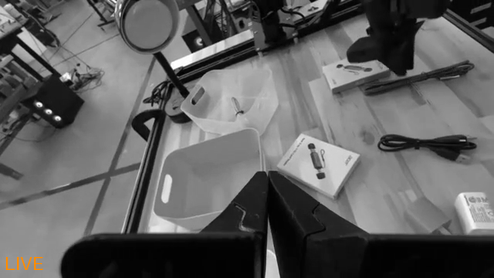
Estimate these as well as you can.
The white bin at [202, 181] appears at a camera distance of 0.515 m.
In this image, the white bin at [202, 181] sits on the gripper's left.
